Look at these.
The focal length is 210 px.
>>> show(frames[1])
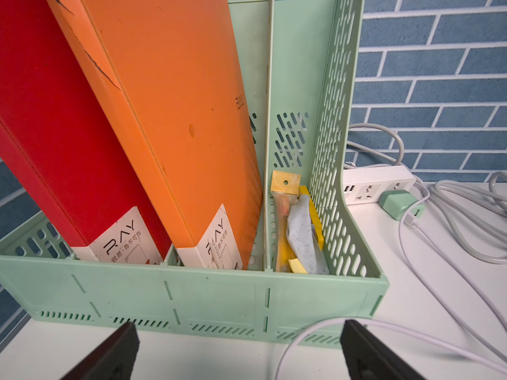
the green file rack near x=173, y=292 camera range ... 7 inches.
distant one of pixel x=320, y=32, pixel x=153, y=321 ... Pixel x=320, y=32.
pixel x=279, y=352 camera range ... 7 inches.
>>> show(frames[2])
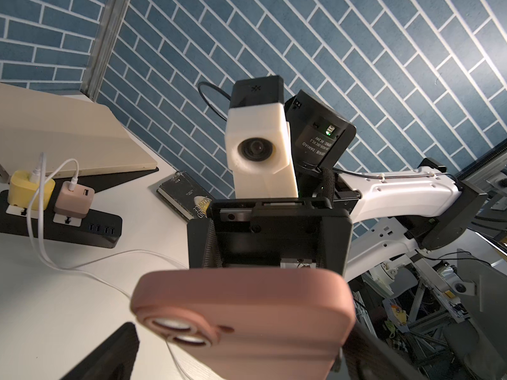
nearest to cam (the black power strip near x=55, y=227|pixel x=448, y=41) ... The black power strip near x=55, y=227.
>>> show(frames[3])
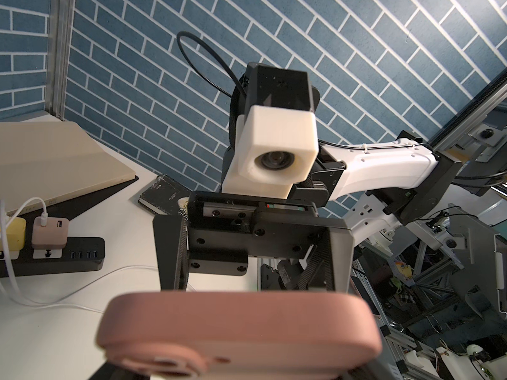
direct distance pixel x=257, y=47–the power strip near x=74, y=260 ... 23 inches.
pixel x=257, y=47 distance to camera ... 22 inches.
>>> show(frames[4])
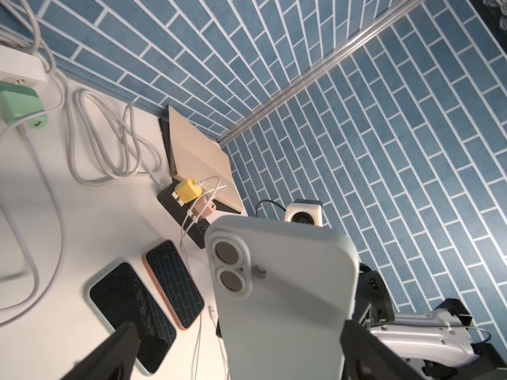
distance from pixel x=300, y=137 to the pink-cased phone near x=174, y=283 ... 25 inches.
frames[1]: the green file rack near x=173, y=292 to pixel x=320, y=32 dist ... 13 inches.
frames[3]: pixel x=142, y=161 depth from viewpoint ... 27 inches.
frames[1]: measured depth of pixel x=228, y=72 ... 10 inches.
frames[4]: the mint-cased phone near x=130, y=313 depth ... 11 inches.
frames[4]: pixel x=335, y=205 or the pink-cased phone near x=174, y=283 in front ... The pink-cased phone near x=174, y=283.
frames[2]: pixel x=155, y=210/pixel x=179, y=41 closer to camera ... Pixel x=155, y=210.
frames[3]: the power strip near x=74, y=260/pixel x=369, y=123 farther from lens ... Pixel x=369, y=123.
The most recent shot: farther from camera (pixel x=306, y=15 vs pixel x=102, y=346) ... Pixel x=306, y=15.
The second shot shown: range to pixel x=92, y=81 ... 25 inches.
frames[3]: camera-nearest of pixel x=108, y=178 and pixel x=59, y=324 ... Pixel x=59, y=324.
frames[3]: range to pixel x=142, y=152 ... 27 inches.
